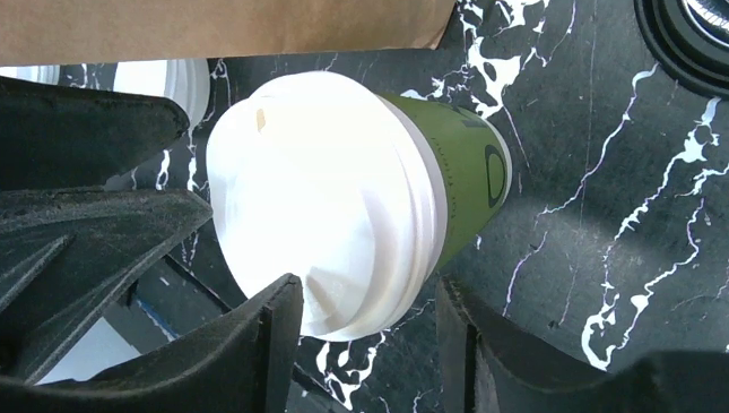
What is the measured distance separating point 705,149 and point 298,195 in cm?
16.3

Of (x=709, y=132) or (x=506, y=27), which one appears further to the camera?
(x=506, y=27)

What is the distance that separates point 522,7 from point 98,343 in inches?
21.12

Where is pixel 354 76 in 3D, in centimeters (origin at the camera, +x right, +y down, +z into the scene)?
(-0.5, -7.3, 28.1)

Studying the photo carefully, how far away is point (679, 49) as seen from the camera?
17.6 centimetres

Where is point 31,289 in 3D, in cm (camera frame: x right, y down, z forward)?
(-9.1, 2.3, 13.7)

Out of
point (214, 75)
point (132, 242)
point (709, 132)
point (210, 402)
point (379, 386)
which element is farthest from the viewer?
point (214, 75)

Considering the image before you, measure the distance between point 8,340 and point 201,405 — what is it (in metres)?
0.110

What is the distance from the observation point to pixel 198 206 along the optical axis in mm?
145

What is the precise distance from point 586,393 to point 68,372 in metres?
0.645

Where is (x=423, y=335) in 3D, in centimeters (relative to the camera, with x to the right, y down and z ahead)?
(3.5, 7.7, 28.7)

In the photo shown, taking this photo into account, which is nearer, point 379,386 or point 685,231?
point 685,231

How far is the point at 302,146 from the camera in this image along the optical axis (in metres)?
0.141

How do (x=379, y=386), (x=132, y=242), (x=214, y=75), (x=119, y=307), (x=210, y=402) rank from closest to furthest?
(x=210, y=402)
(x=132, y=242)
(x=379, y=386)
(x=214, y=75)
(x=119, y=307)

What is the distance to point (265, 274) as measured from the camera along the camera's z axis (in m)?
0.163

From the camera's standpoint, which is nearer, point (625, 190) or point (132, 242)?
point (132, 242)

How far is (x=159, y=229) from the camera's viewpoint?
14.4cm

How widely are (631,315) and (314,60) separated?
0.218 metres

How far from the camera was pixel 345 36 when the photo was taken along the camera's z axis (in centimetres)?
18.5

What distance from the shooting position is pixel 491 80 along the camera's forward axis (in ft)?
0.771

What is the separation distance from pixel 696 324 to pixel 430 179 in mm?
151

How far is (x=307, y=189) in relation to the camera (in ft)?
0.465

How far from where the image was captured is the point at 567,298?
0.232 m
